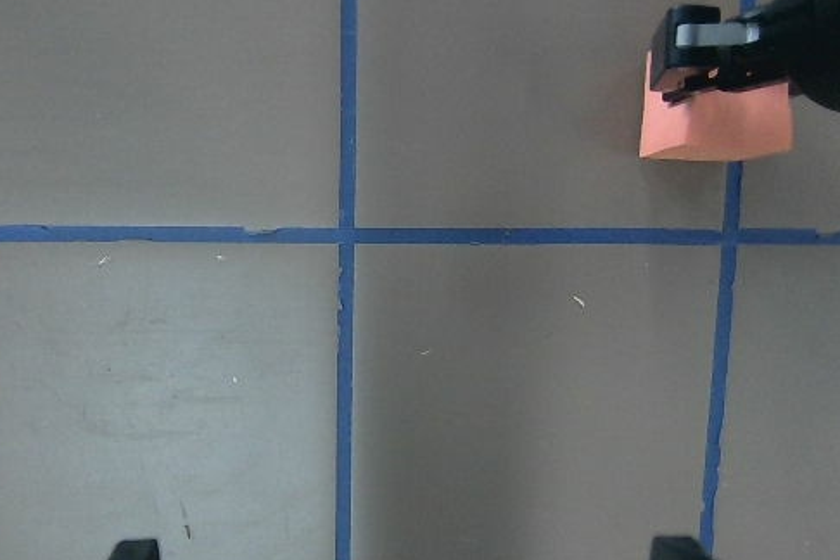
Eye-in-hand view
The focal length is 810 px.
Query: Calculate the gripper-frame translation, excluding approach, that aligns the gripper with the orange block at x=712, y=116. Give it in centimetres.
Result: right: 18.0, then up: 10.8
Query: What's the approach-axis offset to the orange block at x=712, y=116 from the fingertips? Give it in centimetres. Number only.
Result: 31.0
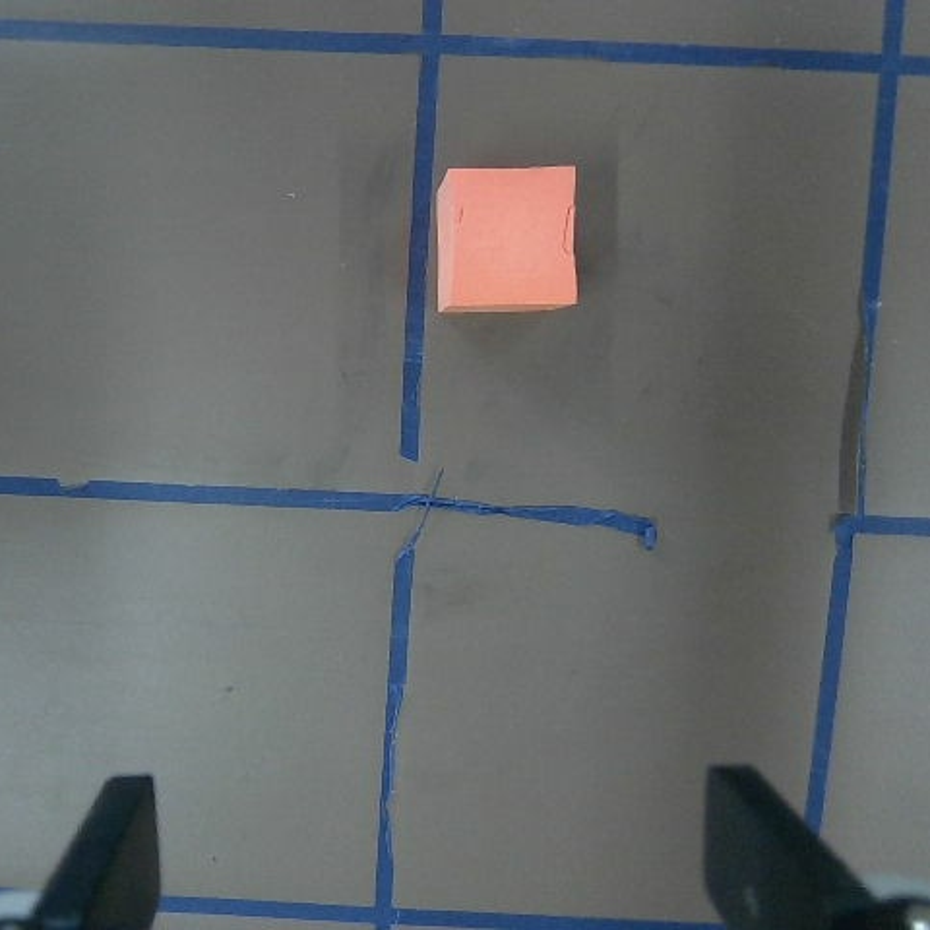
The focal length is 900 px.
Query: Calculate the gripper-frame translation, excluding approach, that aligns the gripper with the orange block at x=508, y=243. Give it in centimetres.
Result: right: 5.5, then up: 13.4
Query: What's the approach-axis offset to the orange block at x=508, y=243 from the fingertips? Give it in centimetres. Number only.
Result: 26.9
